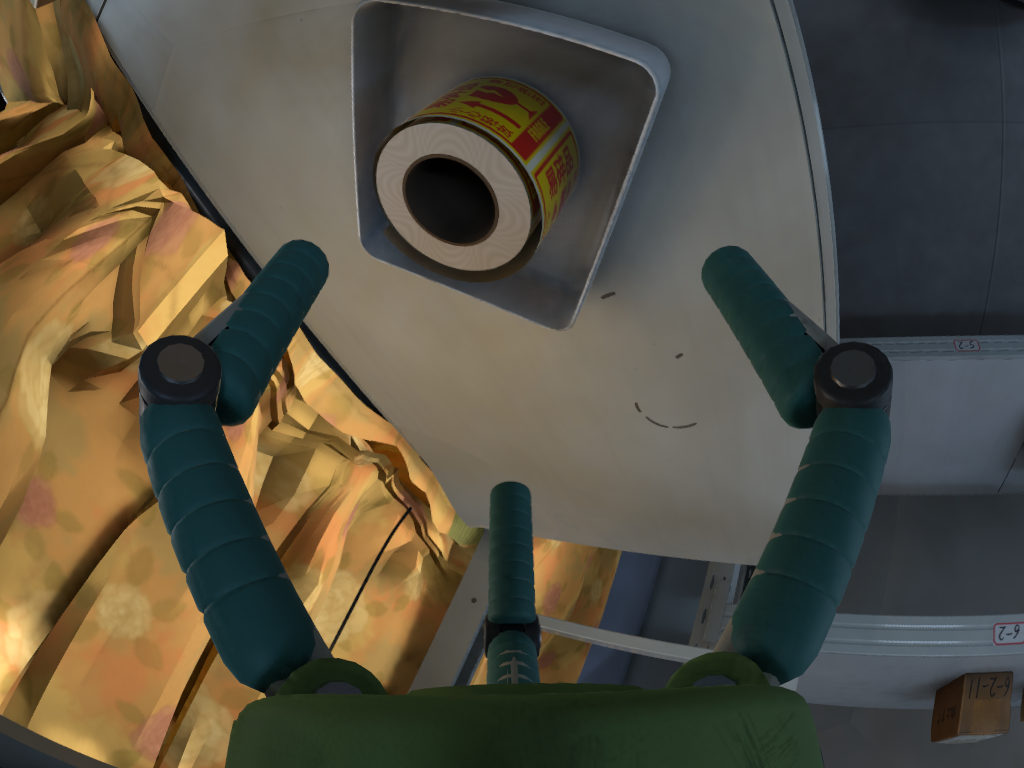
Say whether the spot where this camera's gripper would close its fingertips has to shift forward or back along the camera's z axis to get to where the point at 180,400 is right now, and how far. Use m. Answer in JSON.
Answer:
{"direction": "back", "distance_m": 0.068}

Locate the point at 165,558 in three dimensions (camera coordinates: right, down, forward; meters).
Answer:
(-0.306, 0.154, 0.350)

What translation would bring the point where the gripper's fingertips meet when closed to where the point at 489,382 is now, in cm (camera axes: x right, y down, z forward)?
(-1.8, 0.6, 25.9)

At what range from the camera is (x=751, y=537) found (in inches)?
16.43

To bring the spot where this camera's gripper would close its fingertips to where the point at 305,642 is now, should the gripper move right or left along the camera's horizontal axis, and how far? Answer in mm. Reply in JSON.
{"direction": "left", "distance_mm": 26}

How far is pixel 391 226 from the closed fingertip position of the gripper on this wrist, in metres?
0.124

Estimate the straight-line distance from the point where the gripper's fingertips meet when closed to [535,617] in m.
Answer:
0.075

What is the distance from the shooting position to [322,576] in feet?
1.613

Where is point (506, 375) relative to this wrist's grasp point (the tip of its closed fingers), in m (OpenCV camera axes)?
(-0.005, 0.001, 0.243)

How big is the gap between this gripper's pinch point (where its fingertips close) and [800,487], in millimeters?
82

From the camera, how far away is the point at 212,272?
36.2 centimetres

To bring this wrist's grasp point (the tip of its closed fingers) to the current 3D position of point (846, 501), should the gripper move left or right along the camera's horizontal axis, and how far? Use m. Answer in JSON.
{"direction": "right", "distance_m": 0.045}

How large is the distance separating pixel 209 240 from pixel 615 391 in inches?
13.56

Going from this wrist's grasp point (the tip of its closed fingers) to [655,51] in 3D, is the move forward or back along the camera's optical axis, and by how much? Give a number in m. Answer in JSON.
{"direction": "forward", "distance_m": 0.025}

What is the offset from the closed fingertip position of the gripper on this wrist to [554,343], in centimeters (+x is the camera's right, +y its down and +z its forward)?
(2.7, -1.9, 19.5)

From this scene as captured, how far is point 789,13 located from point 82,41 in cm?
47.6

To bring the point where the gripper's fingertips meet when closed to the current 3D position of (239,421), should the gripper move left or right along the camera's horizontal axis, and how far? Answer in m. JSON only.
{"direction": "left", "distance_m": 0.047}

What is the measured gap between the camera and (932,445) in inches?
30.27

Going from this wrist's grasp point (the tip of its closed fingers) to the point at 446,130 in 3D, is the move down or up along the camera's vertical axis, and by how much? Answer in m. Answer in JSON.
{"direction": "up", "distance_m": 0.087}

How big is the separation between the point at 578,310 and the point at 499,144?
3.91 inches
